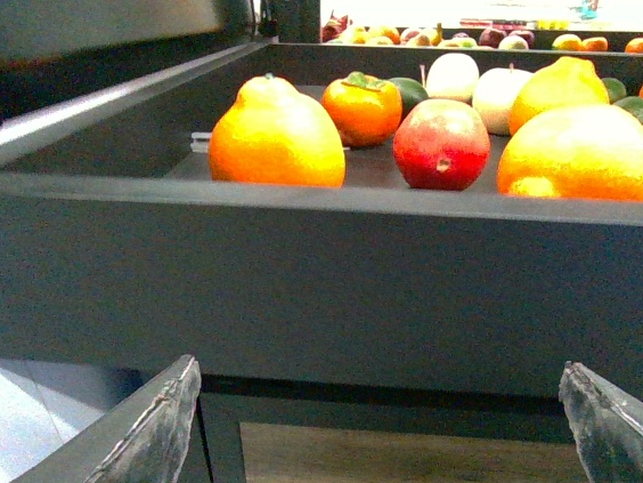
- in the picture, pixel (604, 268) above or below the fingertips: above
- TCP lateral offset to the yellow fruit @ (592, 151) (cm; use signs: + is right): 12.8
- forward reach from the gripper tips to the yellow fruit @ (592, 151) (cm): 16.7
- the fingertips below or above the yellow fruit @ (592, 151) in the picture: below
